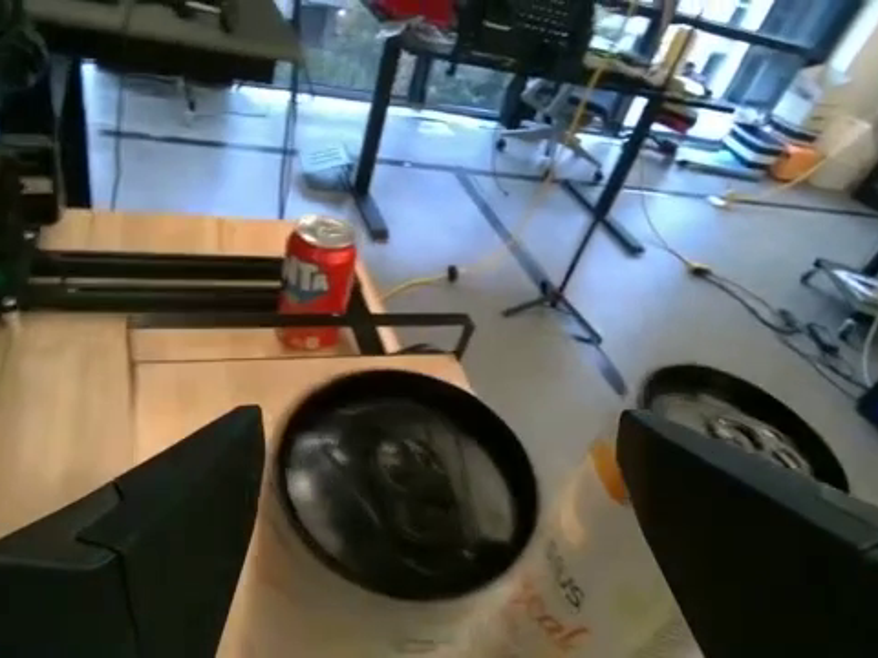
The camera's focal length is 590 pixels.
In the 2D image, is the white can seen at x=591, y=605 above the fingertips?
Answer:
no
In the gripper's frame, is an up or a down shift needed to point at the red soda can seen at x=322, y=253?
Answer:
down
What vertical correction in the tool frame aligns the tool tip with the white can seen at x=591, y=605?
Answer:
down by 2.9 in
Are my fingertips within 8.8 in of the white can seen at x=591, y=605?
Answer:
yes
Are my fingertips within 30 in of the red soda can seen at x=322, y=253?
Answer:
yes
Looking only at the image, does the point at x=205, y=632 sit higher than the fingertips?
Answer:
no
